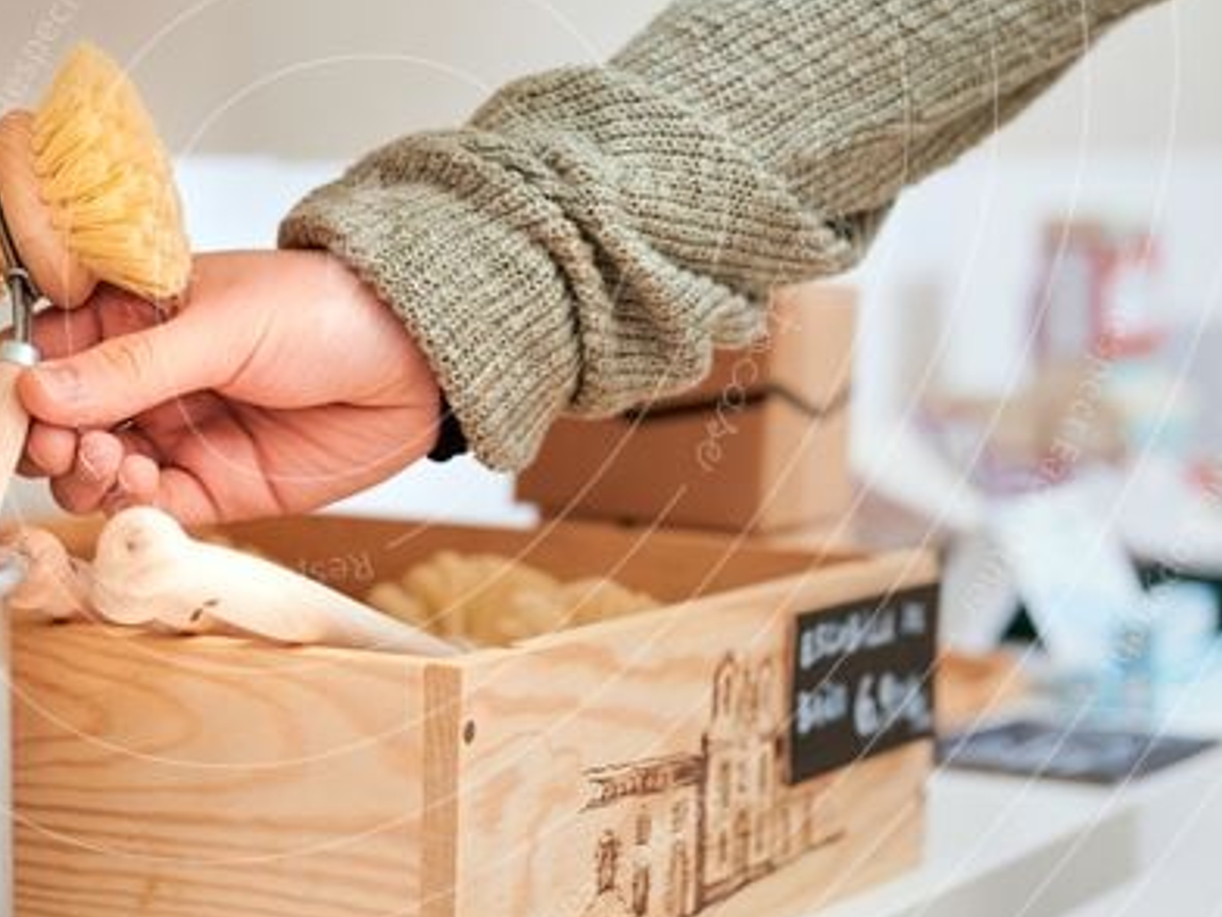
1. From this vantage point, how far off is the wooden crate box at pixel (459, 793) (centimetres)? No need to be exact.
Approximately 125 centimetres.
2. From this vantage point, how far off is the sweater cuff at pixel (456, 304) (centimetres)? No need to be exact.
Approximately 128 centimetres.
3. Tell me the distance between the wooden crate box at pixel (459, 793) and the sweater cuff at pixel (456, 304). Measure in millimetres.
They're about 155 millimetres apart.
